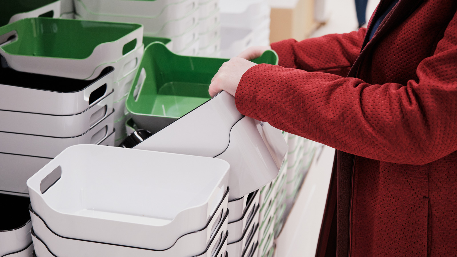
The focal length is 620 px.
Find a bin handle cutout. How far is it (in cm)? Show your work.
Location: (139, 84)
Opposite edges: (134, 101), (144, 68)
Span in pixels = √((144 - 134)² + (101 - 68)²) = 34 px
Real span ≈ 6.6 cm
Distance from the camera = focal length · real span / span in pixels = 620 · 6.6 / 34 = 120.4 cm
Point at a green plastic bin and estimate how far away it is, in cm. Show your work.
Location: (173, 84)
Opposite edges: (125, 105), (271, 50)
Span in pixels = √((271 - 125)² + (105 - 50)²) = 156 px
Real span ≈ 30.9 cm
Distance from the camera = focal length · real span / span in pixels = 620 · 30.9 / 156 = 122.8 cm
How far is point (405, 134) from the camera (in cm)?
86.5
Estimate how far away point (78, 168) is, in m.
0.967
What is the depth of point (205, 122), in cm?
96.2
